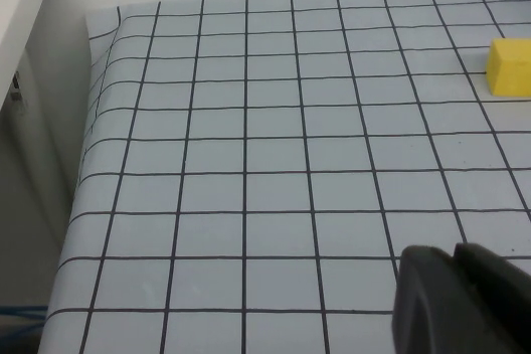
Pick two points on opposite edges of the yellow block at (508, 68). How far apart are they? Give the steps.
Physical span ~ 4.9 cm
Edge pixels: (508, 38), (508, 96)
Apparent span = 96 - 38 = 58 px
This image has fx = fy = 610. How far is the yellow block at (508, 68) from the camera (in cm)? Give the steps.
Depth = focal length * physical span / apparent span = 610 * 4.9 / 58 = 51.5 cm
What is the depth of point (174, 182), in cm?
46.8
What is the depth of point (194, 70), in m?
0.583
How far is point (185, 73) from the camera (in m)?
0.579
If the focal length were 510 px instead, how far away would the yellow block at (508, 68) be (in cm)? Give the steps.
Depth = focal length * physical span / apparent span = 510 * 4.9 / 58 = 43.1 cm
